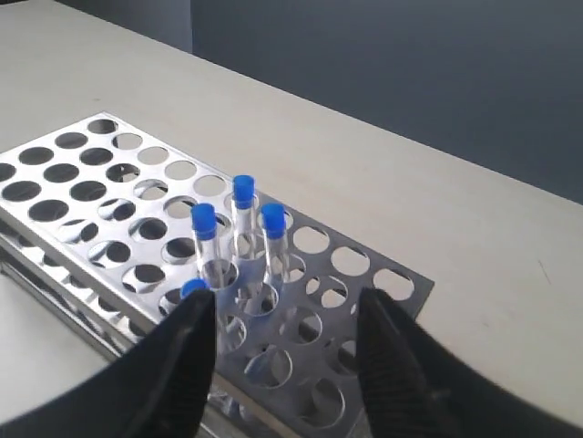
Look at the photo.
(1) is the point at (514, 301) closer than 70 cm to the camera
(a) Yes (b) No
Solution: a
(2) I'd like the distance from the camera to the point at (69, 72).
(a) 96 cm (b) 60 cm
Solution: b
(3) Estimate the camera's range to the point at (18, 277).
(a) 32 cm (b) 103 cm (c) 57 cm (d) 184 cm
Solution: a
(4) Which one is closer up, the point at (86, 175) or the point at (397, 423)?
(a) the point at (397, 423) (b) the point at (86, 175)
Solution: a
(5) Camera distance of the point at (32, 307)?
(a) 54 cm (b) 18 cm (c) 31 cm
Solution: c
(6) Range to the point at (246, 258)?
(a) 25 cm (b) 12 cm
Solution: a
